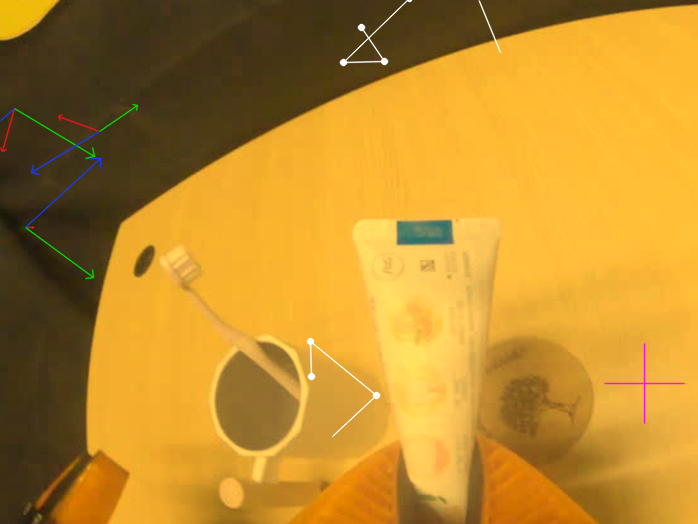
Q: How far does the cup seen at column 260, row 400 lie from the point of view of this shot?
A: 265 millimetres.
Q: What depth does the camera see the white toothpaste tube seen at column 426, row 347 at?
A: 101 millimetres.
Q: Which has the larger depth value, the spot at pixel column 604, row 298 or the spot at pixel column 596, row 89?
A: The spot at pixel column 596, row 89.
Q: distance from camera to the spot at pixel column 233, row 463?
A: 341 millimetres.
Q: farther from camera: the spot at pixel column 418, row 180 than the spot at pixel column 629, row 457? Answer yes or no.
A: Yes.
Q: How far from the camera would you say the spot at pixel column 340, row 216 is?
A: 420 millimetres.
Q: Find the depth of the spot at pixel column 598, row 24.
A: 380 millimetres.
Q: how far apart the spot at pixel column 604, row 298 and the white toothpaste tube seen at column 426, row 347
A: 209 millimetres.
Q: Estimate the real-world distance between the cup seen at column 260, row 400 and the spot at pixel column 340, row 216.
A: 229 millimetres.
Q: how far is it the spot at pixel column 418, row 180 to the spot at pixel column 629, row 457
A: 326 millimetres.
